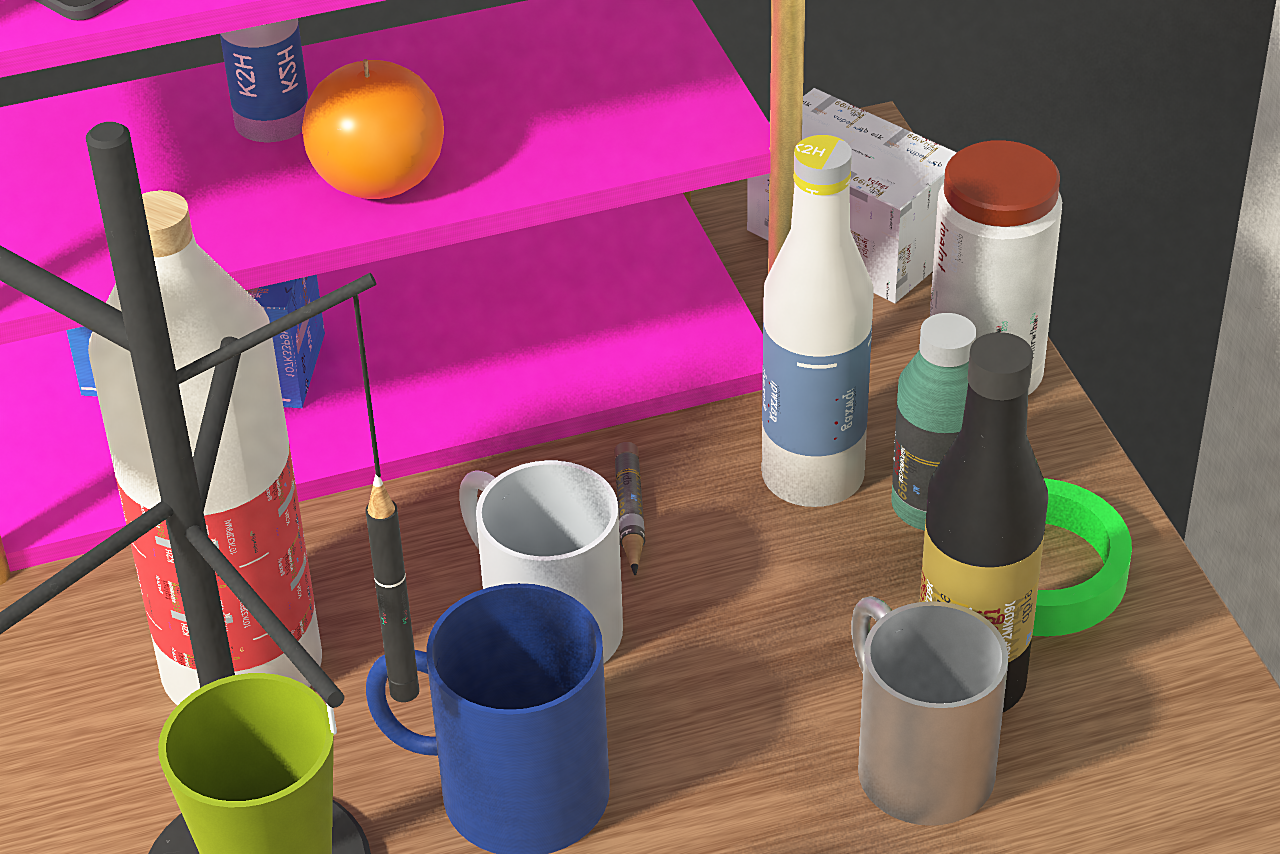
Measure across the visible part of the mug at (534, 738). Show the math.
Physical span ≈ 13.6 cm
Edge pixels: (444, 613), (595, 824)
Span in the image = √((595 − 444)² + (824 − 613)²) = 259 px
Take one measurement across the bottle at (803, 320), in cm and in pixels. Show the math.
Physical span ≈ 5.9 cm
Edge pixels: (763, 319), (871, 322)
Span in the image = √((871 − 763)² + (322 − 319)²) = 108 px
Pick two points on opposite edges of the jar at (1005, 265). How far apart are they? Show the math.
Physical span ≈ 6.9 cm
Edge pixels: (934, 258), (1054, 271)
Span in the image = √((1054 − 934)² + (271 − 258)²) = 121 px
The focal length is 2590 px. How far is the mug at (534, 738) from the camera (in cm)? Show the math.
Depth = focal length × physical span / span in the image = 2590 × 13.6 / 259 = 136.0 cm
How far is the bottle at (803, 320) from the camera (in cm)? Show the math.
Depth = focal length × physical span / span in the image = 2590 × 5.9 / 108 = 141.5 cm
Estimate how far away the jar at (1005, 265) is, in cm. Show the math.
Depth = focal length × physical span / span in the image = 2590 × 6.9 / 121 = 147.7 cm
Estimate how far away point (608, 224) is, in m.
1.66
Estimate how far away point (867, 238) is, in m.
1.60
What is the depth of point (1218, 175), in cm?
270.0
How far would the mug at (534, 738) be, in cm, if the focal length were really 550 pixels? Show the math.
Depth = focal length × physical span / span in the image = 550 × 13.6 / 259 = 28.9 cm
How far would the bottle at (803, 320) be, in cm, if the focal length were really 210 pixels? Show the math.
Depth = focal length × physical span / span in the image = 210 × 5.9 / 108 = 11.5 cm
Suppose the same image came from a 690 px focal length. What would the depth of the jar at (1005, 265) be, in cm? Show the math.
Depth = focal length × physical span / span in the image = 690 × 6.9 / 121 = 39.3 cm
